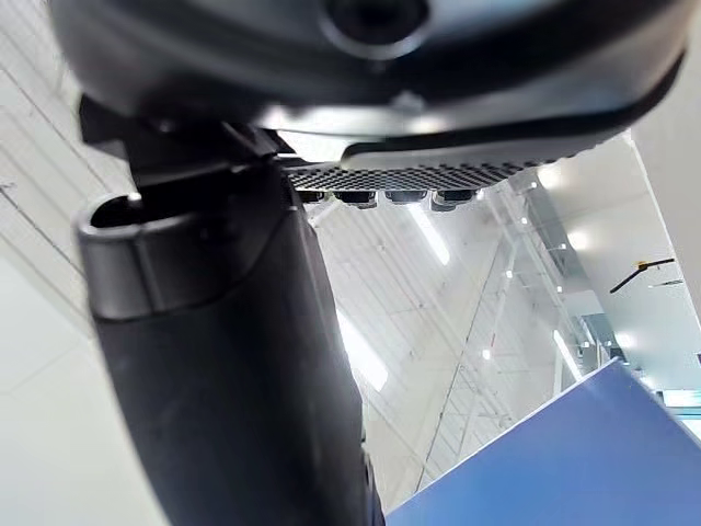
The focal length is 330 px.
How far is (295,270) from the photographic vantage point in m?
0.06

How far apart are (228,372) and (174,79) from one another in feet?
0.14

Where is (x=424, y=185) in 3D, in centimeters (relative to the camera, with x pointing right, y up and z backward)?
(1.8, 2.3, -9.0)

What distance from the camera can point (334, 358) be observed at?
70 millimetres

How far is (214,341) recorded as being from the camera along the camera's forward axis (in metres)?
0.05

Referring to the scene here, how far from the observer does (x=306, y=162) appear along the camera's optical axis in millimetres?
68

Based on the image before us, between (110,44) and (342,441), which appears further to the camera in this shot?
(342,441)

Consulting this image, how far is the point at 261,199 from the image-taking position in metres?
0.06

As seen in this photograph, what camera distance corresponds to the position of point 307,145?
0.06 m

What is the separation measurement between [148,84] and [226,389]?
46 mm

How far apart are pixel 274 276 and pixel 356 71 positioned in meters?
0.03

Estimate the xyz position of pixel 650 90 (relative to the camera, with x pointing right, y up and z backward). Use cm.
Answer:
(4.5, 2.7, -5.0)

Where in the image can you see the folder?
[570,459]

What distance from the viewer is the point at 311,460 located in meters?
0.06

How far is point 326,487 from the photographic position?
0.213ft

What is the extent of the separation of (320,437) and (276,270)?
3.4cm

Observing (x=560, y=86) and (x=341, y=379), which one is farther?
(x=341, y=379)
